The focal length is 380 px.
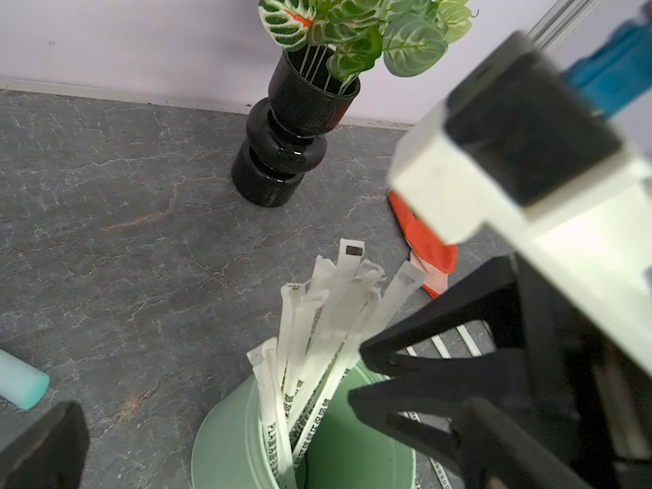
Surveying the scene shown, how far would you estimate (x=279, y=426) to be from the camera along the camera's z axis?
0.727 feet

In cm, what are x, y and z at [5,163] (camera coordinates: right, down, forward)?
(-33.9, -7.9, 35.0)

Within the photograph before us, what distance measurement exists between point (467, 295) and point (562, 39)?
761mm

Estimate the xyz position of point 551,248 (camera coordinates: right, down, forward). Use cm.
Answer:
(5.6, 0.0, 10.8)

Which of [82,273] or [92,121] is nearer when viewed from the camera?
[82,273]

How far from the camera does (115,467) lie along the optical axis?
0.29m

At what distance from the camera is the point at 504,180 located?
0.10m

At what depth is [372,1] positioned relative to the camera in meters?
0.28

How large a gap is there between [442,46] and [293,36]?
0.14m

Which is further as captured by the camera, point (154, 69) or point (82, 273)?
point (154, 69)

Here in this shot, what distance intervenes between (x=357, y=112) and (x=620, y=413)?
0.65 meters

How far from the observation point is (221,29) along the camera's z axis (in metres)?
0.48

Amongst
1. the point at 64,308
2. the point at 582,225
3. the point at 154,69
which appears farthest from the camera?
the point at 154,69

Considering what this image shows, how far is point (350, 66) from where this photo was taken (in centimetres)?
29.5

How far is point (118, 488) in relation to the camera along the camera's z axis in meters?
0.29

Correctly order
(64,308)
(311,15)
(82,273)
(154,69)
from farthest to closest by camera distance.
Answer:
(154,69) > (82,273) > (64,308) > (311,15)

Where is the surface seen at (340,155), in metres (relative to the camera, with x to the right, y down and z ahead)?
(0.022, -0.141, 0.642)

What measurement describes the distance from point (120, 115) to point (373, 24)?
1.149 ft

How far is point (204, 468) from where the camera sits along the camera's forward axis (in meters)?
0.29

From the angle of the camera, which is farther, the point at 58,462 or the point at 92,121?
the point at 92,121

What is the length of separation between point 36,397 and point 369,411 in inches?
9.95

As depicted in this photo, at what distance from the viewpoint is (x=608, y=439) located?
0.13m

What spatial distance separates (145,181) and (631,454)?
0.44 metres
